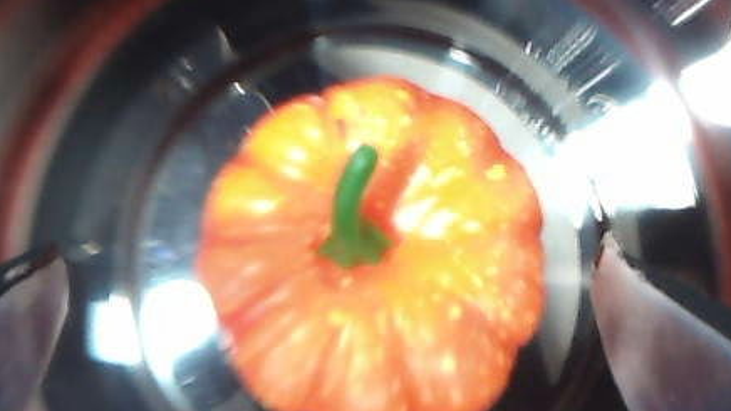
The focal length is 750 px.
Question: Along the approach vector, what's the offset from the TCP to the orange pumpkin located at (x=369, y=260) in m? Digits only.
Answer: 0.009

